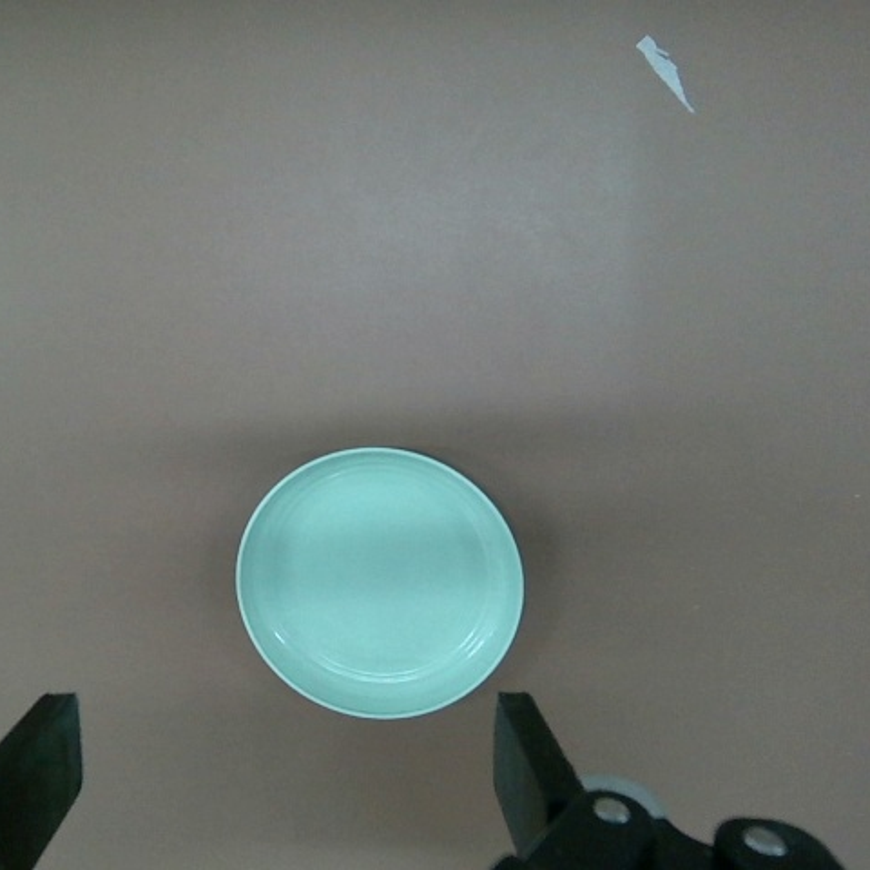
How far in the gripper's pointing direction does the green plate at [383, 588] lie beyond the fingertips?
~0.333 m.
Please give the horizontal and the vertical move that line up the jaws with the white scrap.
0.210 m right and 0.271 m up.
How big is the sideways gap from the hand to the green plate, and which way?
0.045 m right.
In the direction the gripper is pointing, how far off is the white scrap?
~0.286 m.
